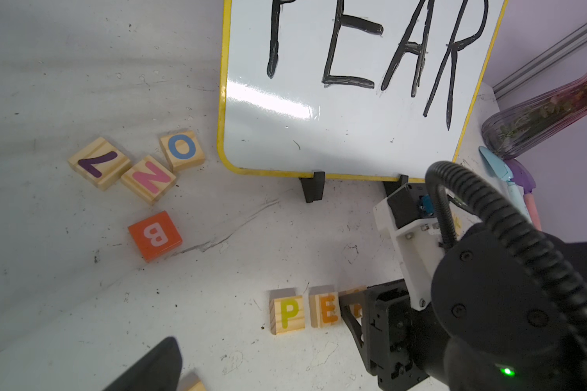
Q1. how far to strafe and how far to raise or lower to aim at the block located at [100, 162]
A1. left 17.4 centimetres, up 2.1 centimetres

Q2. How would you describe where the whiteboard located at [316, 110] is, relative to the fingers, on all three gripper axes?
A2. left 0.0 centimetres, up 4.5 centimetres, forward 22.7 centimetres

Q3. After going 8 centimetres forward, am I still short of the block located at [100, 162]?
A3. yep

